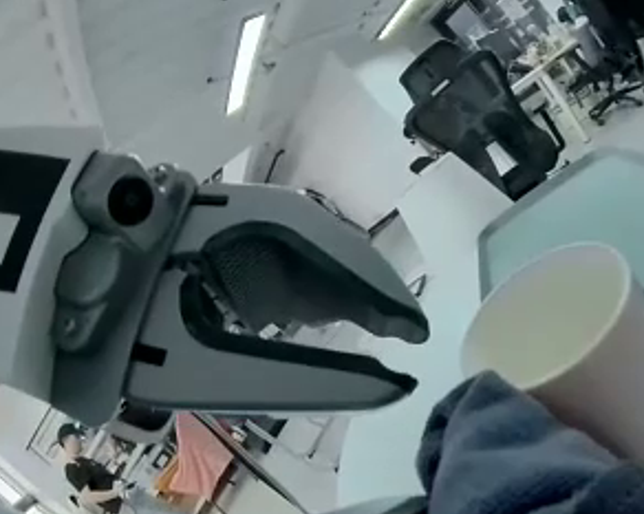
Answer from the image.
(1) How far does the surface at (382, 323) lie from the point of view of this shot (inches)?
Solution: 5.0 in
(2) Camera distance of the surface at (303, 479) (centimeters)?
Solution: 188.8 cm
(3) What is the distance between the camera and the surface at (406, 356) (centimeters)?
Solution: 40.1 cm
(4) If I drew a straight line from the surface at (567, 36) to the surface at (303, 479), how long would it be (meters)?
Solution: 4.348 m
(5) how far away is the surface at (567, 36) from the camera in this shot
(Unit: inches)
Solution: 95.9 in
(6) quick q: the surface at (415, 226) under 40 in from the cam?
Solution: yes
